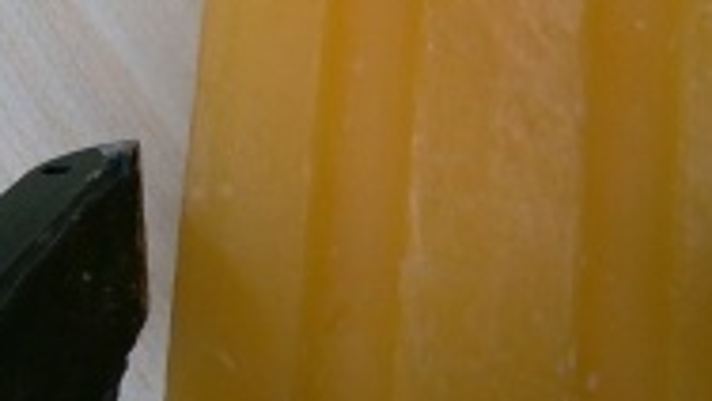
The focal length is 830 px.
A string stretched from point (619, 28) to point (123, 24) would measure 7.3 cm.
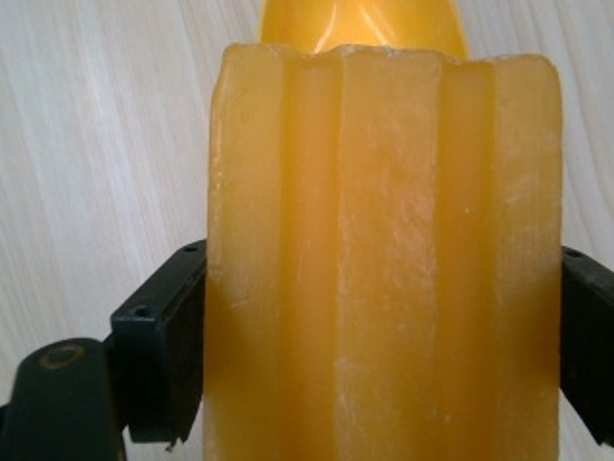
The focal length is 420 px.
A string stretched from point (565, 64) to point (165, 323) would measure 22.8 cm.
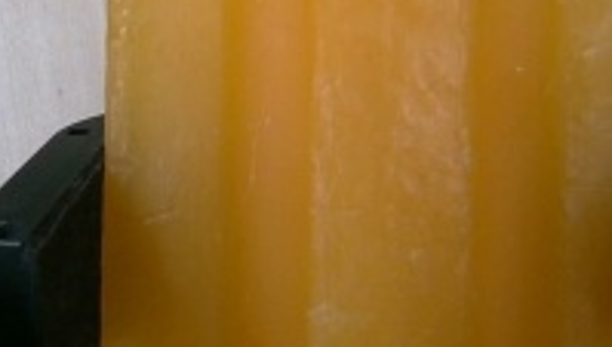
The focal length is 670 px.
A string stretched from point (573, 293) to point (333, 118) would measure 3.3 cm.
